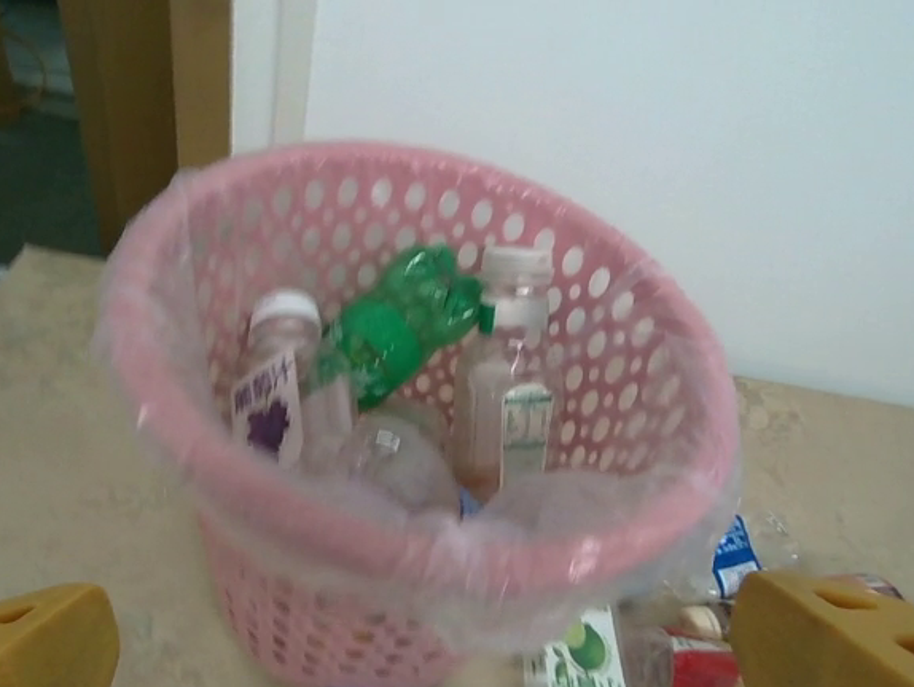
(1) From the camera's view, to sweep the white-capped bottle at (508, 405) away from the gripper, do you sweep to the left?
Solution: no
(2) If the gripper moves right in the camera's view, relative to the white-capped bottle at (508, 405) is it heading away from it or toward it?
Solution: toward it
